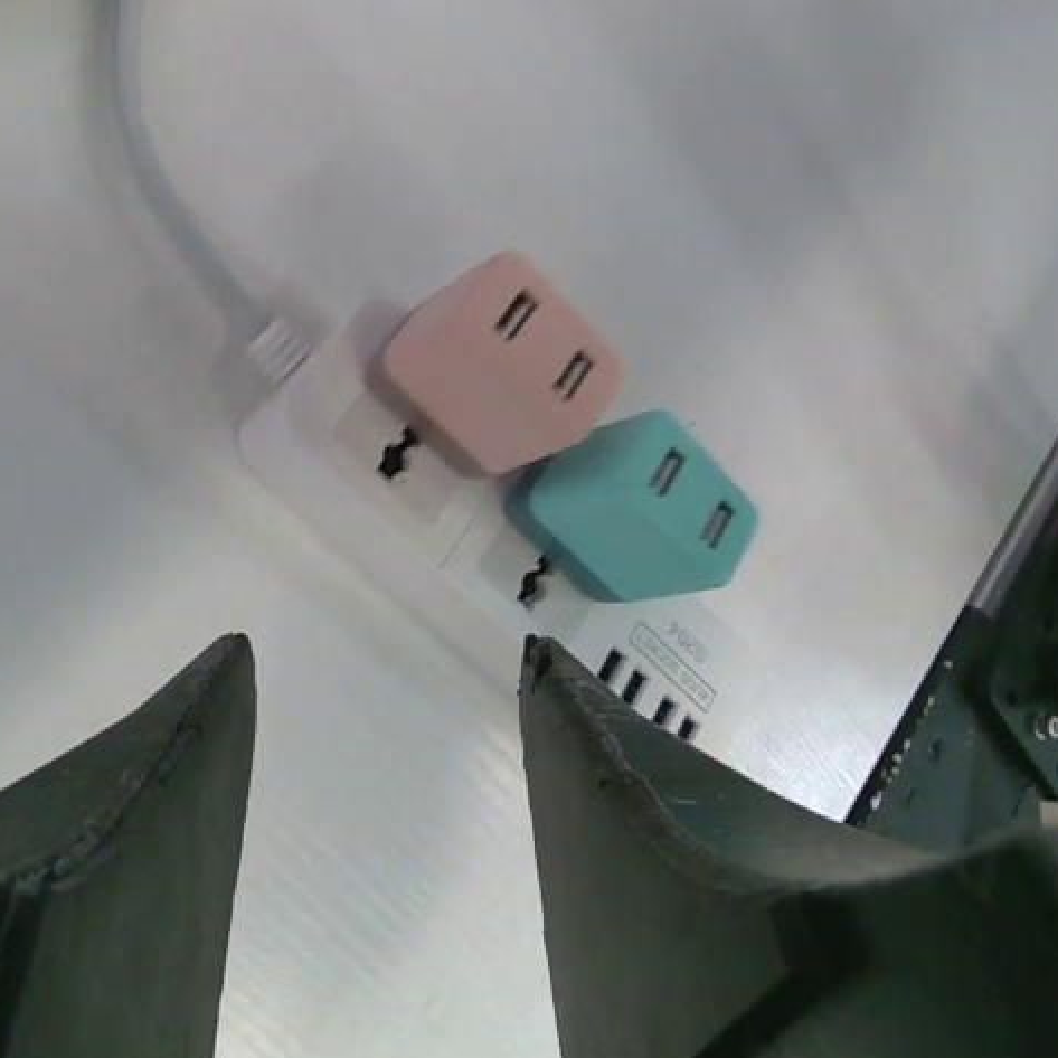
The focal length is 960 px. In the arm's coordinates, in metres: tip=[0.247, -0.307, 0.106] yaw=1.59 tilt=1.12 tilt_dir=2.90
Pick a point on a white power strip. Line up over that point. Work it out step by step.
White power strip: pixel (421, 526)
Going straight down, the gripper lands at: (201, 674)
Offset right in the picture ~ 0.045 m
Offset up in the picture ~ 0.035 m
Picture right, in the arm's axes = (cos(yaw), sin(yaw)) = (cos(1.59), sin(1.59)) = (-0.019, 1.000)
Picture up, in the arm's axes = (-sin(yaw), cos(yaw)) = (-1.000, -0.019)
Move = offset right * picture right + offset up * picture up = 0.045 * (-0.019, 1.000) + 0.035 * (-1.000, -0.019) = (-0.036, 0.044) m
Goal = tip + move = (0.247, -0.307) + (-0.036, 0.044) = (0.211, -0.263) m
Distance to move = sqrt((-0.036)**2 + 0.044**2) = 0.057 m
Lined up to begin with (within 0.02 m)? 0.057 >= 0.02, so no
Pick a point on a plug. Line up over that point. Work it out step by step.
Plug: pixel (493, 370)
Going straight down, the gripper lands at: (201, 674)
Offset right in the picture ~ 0.039 m
Offset up in the picture ~ 0.061 m
Picture right, in the arm's axes = (cos(yaw), sin(yaw)) = (cos(1.59), sin(1.59)) = (-0.019, 1.000)
Picture up, in the arm's axes = (-sin(yaw), cos(yaw)) = (-1.000, -0.019)
Move = offset right * picture right + offset up * picture up = 0.039 * (-0.019, 1.000) + 0.061 * (-1.000, -0.019) = (-0.062, 0.038) m
Goal = tip + move = (0.247, -0.307) + (-0.062, 0.038) = (0.185, -0.269) m
Distance to move = sqrt((-0.062)**2 + 0.038**2) = 0.073 m
Lined up to begin with (within 0.02 m)? 0.073 >= 0.02, so no
